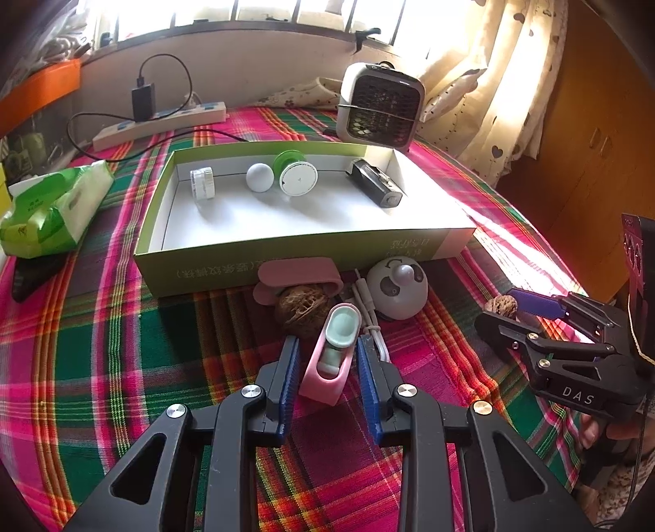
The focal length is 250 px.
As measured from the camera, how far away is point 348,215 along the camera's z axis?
0.21m

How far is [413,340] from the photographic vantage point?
14.5 centimetres

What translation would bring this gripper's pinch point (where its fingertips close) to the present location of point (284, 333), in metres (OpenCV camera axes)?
(-0.023, -0.005, 0.003)

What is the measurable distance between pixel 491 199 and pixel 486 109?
19.55 inches

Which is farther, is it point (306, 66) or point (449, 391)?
point (306, 66)

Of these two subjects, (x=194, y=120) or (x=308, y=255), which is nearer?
(x=308, y=255)

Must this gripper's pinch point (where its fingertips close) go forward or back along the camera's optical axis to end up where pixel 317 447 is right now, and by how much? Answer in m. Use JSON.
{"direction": "back", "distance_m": 0.033}

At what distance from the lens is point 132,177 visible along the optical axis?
0.20m

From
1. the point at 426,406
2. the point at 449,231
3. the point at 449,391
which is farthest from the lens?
the point at 449,231

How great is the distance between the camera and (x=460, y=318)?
0.16 meters

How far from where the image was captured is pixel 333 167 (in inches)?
10.11

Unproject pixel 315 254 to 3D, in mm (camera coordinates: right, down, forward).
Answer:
(-7, -14, 145)

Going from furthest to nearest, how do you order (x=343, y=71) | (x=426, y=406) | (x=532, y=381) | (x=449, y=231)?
1. (x=343, y=71)
2. (x=449, y=231)
3. (x=532, y=381)
4. (x=426, y=406)

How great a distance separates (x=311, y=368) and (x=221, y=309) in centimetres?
6.6

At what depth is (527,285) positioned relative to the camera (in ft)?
0.69

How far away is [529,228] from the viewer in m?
0.32

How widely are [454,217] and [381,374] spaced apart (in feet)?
0.55

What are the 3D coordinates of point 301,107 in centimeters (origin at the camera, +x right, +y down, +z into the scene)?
(-5.7, -38.1, 46.8)

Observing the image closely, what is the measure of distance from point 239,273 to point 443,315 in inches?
5.37

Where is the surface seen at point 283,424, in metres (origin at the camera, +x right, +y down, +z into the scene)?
(-0.013, 0.044, 0.066)

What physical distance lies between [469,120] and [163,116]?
82.8cm

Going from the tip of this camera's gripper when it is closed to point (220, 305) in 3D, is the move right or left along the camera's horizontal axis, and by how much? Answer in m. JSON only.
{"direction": "left", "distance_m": 0.061}

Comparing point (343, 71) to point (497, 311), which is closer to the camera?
point (497, 311)

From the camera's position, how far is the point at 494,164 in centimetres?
72.5

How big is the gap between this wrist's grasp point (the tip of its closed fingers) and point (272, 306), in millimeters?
38

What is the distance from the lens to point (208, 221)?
0.18 meters

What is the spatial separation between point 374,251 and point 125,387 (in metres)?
0.17
